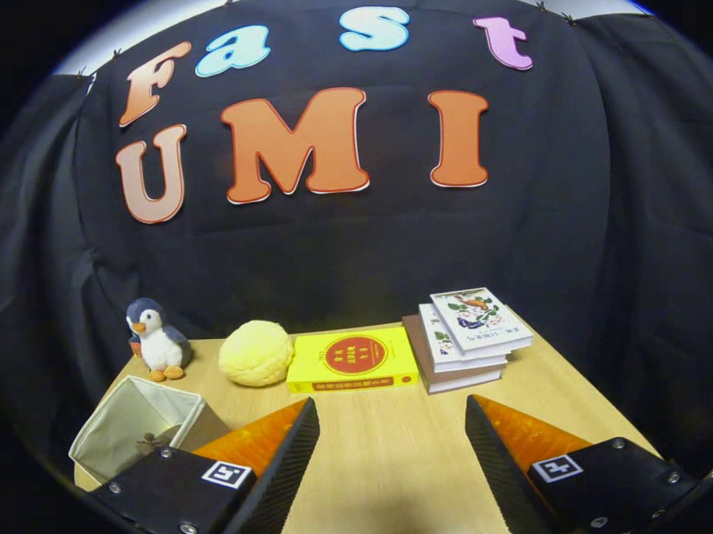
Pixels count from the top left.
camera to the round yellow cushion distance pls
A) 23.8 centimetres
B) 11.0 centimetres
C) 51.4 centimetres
C)
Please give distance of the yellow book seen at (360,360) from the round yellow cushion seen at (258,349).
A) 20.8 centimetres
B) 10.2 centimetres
A)
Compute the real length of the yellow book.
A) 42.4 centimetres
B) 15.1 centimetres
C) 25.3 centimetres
C)
